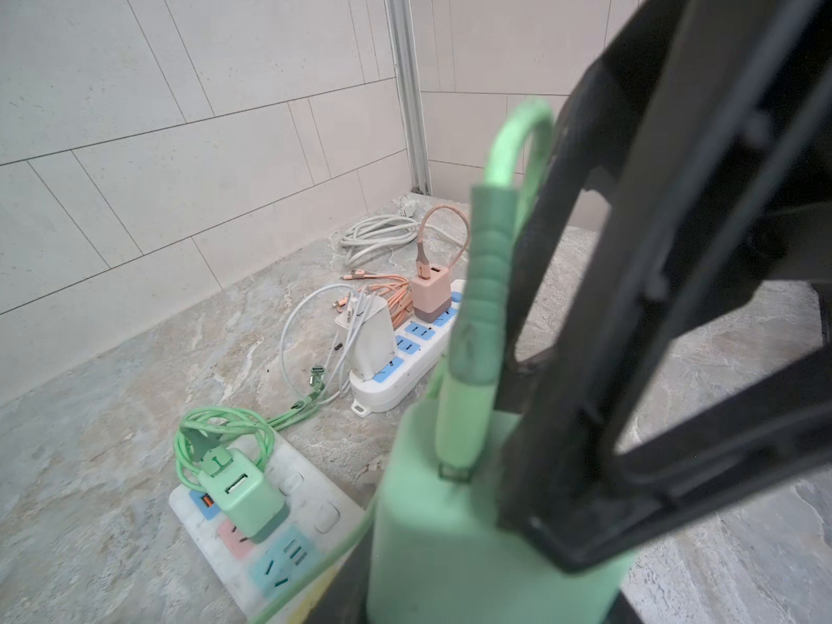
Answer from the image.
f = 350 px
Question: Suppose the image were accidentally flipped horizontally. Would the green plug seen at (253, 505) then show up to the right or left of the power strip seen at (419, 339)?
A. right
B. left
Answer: A. right

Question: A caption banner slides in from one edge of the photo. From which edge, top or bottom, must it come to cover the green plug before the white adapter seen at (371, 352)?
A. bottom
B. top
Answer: A. bottom

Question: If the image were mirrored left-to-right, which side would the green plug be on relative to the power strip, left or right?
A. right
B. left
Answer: A. right

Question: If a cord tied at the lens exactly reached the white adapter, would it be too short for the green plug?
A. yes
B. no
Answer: B. no

